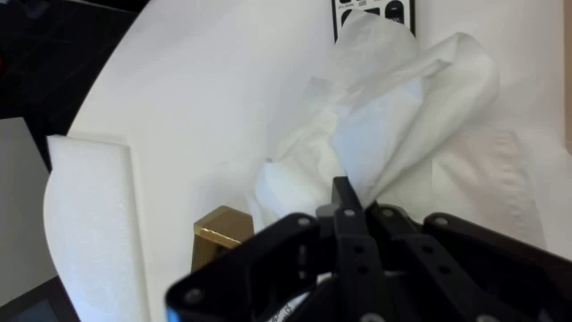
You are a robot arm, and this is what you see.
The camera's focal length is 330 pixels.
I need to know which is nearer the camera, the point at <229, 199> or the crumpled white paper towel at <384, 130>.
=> the crumpled white paper towel at <384, 130>
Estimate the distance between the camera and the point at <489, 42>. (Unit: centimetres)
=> 20cm
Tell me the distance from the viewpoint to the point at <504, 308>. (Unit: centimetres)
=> 7cm
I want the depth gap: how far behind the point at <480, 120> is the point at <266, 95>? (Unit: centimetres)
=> 5cm
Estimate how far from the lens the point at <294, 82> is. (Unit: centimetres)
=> 25cm
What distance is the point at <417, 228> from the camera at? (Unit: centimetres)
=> 12cm
